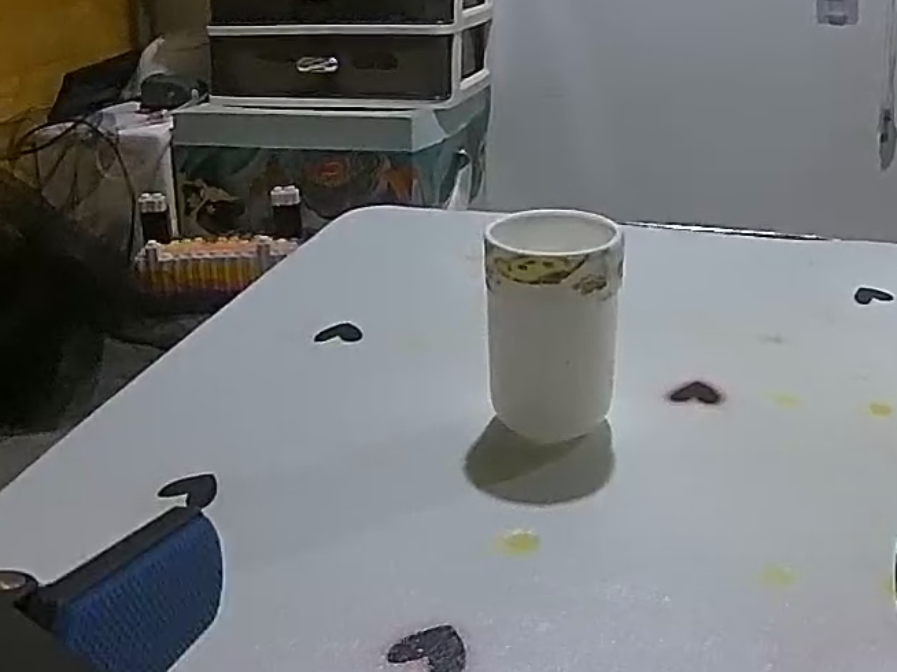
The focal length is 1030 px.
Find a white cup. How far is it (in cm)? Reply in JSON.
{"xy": [552, 325], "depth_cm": 46.0}
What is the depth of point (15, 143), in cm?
115.6
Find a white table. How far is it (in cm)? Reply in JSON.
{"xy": [700, 514], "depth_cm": 43.7}
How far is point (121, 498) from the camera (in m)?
0.435
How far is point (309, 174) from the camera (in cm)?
115.8
